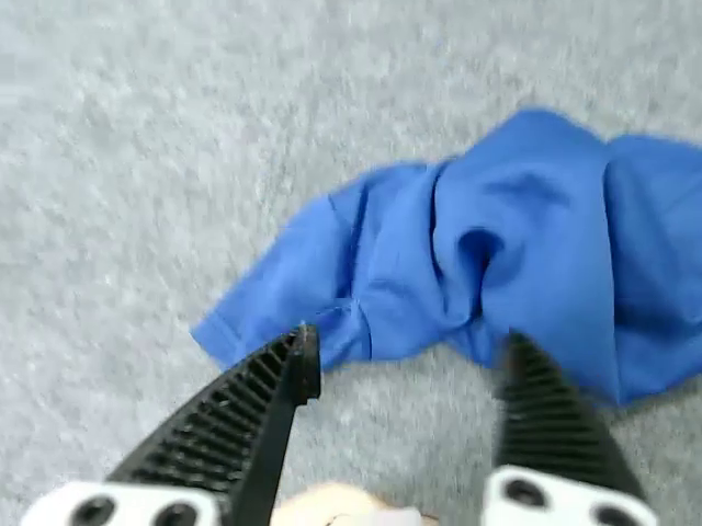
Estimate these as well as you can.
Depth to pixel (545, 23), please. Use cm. 29.3 centimetres
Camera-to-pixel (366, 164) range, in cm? 28.9 centimetres
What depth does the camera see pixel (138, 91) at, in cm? 32.2 centimetres
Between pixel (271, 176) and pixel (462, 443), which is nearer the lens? pixel (462, 443)
